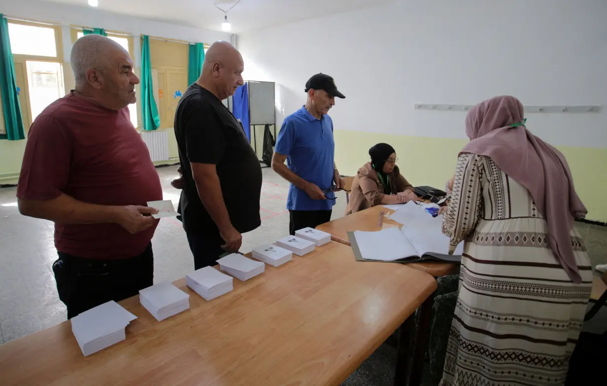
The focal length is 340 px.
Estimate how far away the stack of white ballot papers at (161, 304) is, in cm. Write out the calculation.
Opposite edges: (146, 310), (186, 293)
True size ≈ 12.5 cm
Apparent size = √((186 - 146)² + (310 - 293)²) = 43 px
Distance = focal length · true size / apparent size = 340 · 12.5 / 43 = 98.8 cm
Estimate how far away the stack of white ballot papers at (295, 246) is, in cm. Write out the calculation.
Opposite edges: (278, 239), (312, 250)
True size ≈ 15.2 cm
Apparent size = √((312 - 278)² + (250 - 239)²) = 36 px
Distance = focal length · true size / apparent size = 340 · 15.2 / 36 = 143.6 cm
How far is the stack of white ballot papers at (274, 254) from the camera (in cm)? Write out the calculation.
Opposite edges: (254, 248), (288, 261)
True size ≈ 14.4 cm
Apparent size = √((288 - 254)² + (261 - 248)²) = 36 px
Distance = focal length · true size / apparent size = 340 · 14.4 / 36 = 136.0 cm
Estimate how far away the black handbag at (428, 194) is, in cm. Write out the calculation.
Opposite edges: (413, 187), (444, 197)
True size ≈ 24.7 cm
Apparent size = √((444 - 413)² + (197 - 187)²) = 33 px
Distance = focal length · true size / apparent size = 340 · 24.7 / 33 = 254.5 cm
